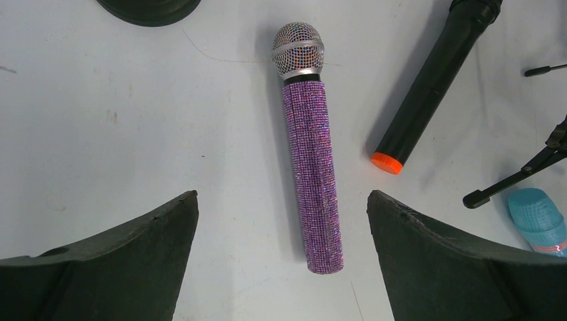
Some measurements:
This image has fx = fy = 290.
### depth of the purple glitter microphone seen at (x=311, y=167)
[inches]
10.5

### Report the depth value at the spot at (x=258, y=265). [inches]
11.5

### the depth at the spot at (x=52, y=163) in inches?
10.0

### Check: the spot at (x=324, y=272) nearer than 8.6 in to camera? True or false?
false

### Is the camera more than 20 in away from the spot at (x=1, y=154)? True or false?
false

